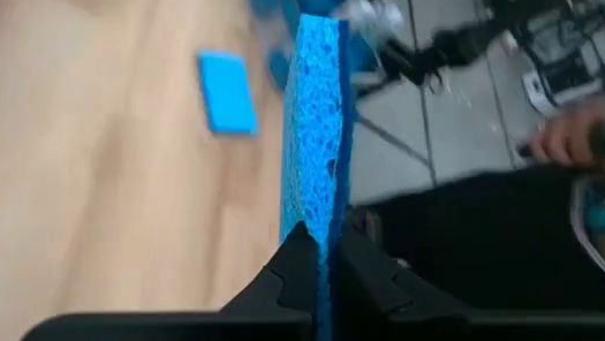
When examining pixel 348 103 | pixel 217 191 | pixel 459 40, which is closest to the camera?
pixel 348 103

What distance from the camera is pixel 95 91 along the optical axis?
0.364 meters

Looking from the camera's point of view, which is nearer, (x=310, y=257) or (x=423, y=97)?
(x=310, y=257)

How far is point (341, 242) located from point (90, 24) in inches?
16.24

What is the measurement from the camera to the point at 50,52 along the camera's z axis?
1.138 feet

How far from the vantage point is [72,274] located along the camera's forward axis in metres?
0.301

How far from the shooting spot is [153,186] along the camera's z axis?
37.5 cm

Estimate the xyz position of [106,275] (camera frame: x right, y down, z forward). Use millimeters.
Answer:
(-172, 93, 318)

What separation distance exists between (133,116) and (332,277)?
1.164ft

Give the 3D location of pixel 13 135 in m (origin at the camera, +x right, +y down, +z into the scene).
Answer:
(-0.244, -0.030, 0.303)

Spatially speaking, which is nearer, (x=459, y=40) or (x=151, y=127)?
(x=151, y=127)

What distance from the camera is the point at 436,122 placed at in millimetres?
3001

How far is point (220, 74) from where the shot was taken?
469 mm

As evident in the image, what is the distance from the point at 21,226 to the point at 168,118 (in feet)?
0.586

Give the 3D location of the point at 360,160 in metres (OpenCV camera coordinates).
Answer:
(0.326, -0.055, 2.144)

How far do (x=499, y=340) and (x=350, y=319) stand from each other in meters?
0.046

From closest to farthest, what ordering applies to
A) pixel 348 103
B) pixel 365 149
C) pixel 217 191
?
pixel 348 103, pixel 217 191, pixel 365 149

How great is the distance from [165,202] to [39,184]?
0.111 meters

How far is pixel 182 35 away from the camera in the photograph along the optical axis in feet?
1.526

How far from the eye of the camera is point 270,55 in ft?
1.812

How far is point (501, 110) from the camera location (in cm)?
408.4

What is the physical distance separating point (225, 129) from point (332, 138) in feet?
1.184
